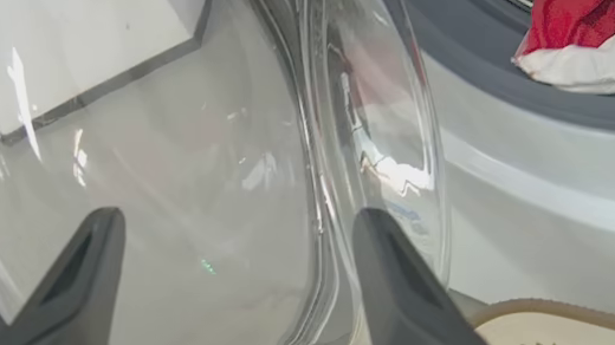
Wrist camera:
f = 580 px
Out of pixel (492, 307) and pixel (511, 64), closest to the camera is pixel (511, 64).
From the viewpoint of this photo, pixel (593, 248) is 0.481 m away.
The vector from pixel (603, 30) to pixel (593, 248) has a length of 0.165 m.
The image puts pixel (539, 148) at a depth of 0.467 m.
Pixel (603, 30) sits 0.438 m from the camera.
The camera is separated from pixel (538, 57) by 0.435 m.
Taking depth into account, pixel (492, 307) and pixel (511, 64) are 0.218 m apart.
